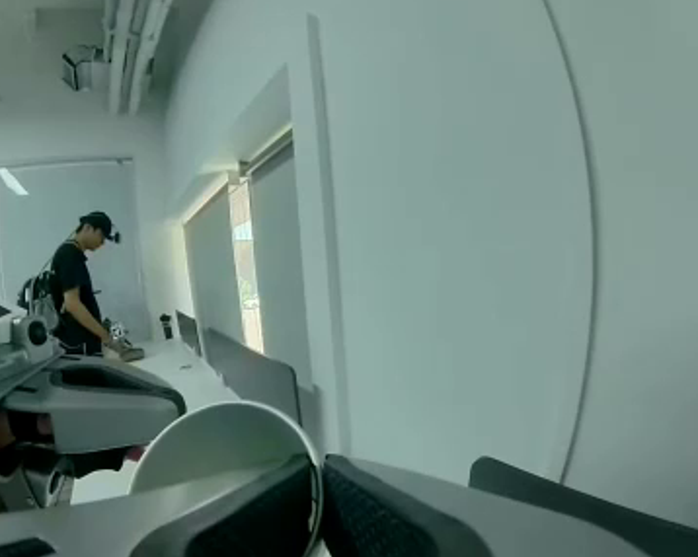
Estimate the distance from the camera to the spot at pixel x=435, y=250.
The depth is 458mm.
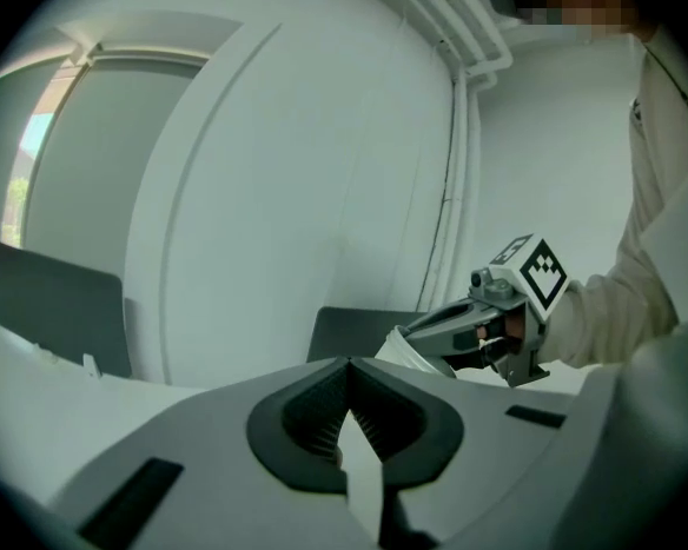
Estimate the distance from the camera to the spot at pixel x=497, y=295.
The depth is 160mm.
